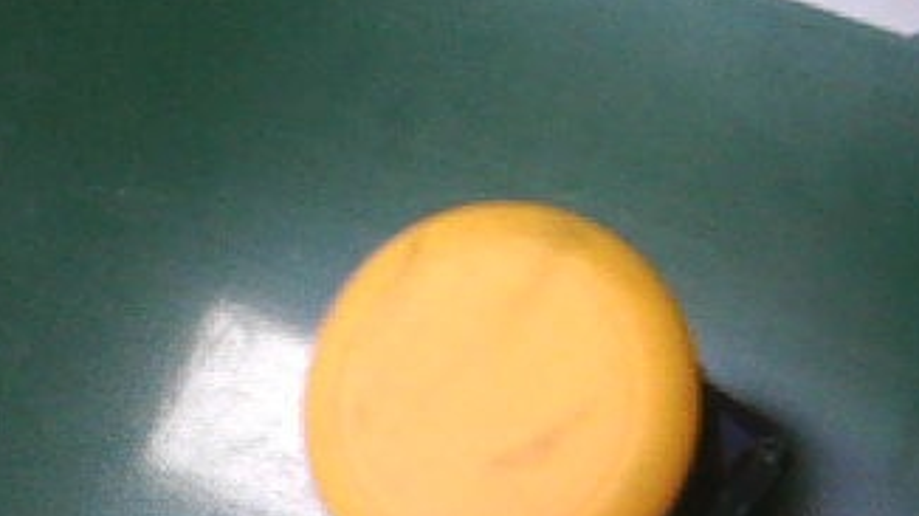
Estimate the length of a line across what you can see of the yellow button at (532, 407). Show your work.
True span ≈ 3.8 cm
Opposite edges: (305, 407), (697, 407)
Span in pixels = 697 - 305 = 392 px
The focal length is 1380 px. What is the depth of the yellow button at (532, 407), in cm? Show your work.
Depth = focal length × true span / span in pixels = 1380 × 3.8 / 392 = 13.4 cm
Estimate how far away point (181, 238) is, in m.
0.216
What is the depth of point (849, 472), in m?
0.192
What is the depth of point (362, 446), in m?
0.129
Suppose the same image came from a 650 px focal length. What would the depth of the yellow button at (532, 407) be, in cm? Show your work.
Depth = focal length × true span / span in pixels = 650 × 3.8 / 392 = 6.3 cm
